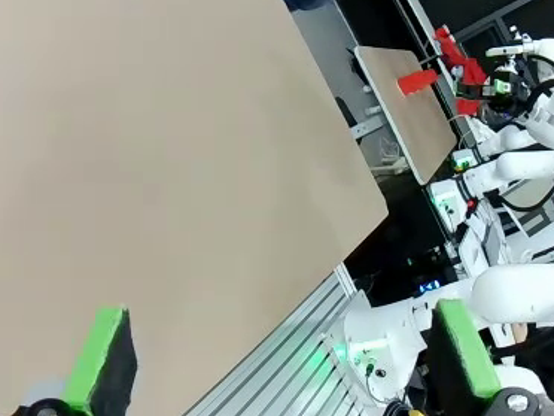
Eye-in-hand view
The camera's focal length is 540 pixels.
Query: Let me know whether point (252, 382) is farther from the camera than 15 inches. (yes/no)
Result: yes
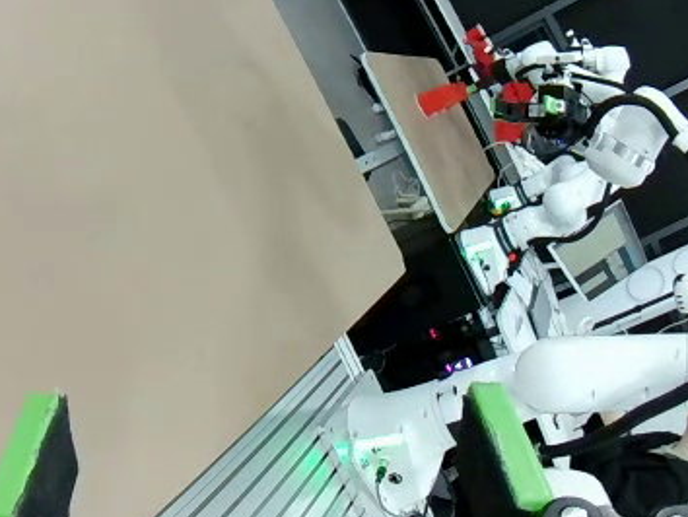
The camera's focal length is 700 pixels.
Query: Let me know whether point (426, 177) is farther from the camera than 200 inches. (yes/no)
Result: no
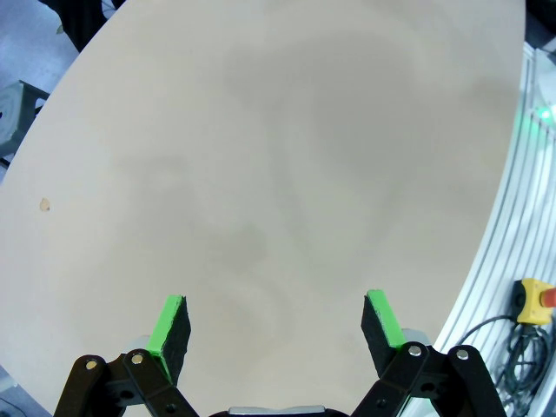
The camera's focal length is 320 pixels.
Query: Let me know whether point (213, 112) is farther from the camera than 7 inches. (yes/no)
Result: yes
